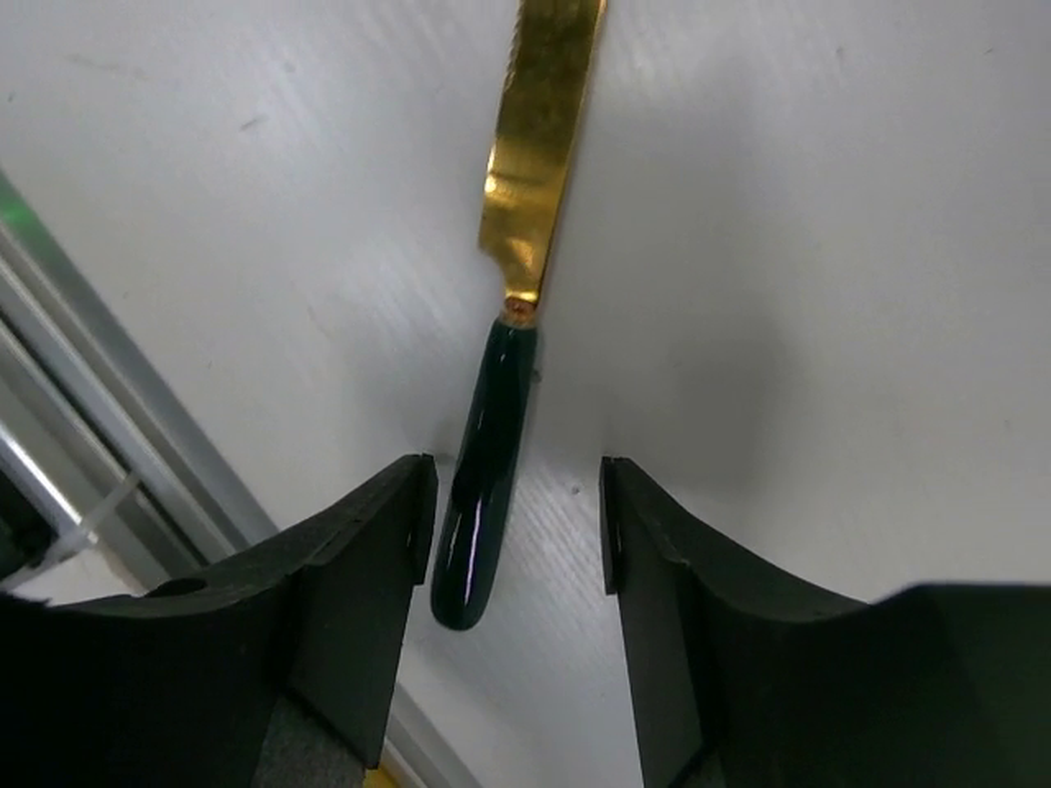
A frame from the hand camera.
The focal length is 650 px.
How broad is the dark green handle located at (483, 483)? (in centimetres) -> 1.3 centimetres
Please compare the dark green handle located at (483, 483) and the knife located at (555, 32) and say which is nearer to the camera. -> The knife
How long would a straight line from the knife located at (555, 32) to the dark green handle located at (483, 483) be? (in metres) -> 0.091 metres
